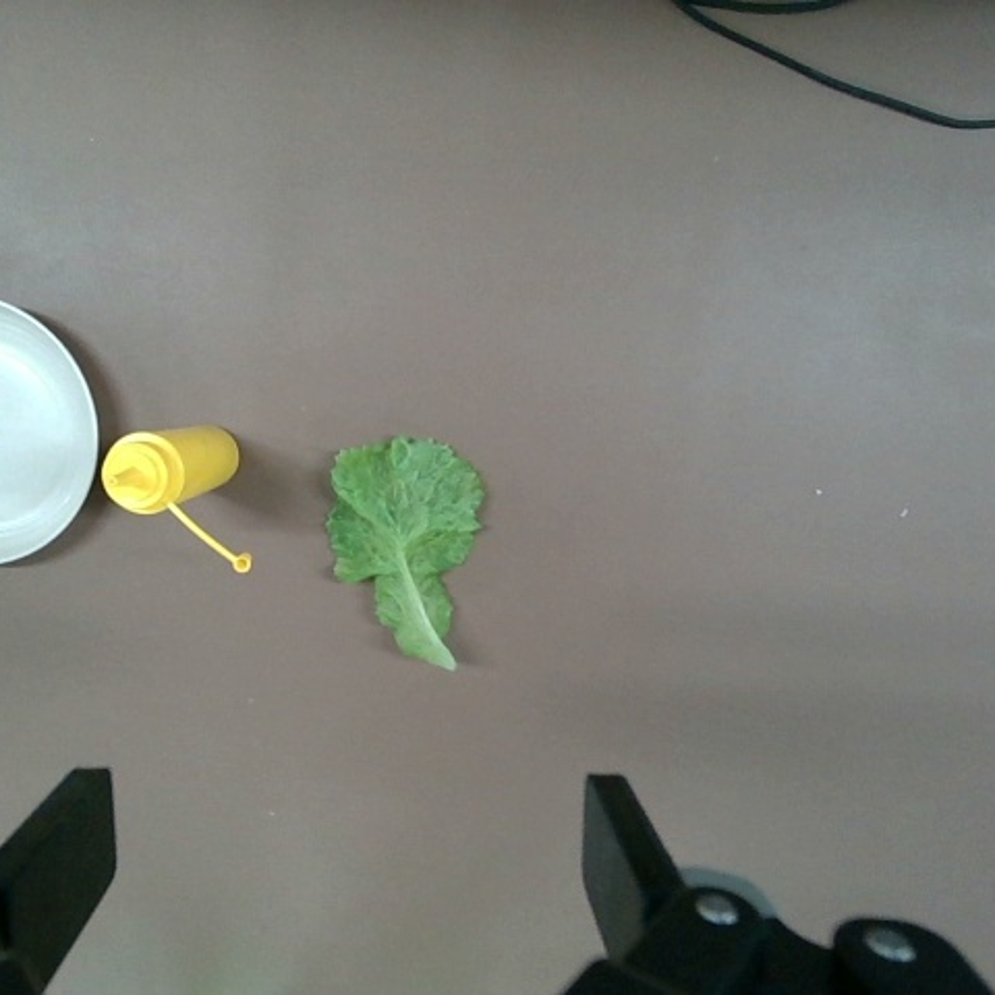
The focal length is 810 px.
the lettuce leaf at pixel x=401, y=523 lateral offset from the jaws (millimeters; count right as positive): +9
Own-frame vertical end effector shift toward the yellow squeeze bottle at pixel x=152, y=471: up
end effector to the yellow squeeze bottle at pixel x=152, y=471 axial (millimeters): 307
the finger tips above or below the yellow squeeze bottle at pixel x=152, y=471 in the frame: below
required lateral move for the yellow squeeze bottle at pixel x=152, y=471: left
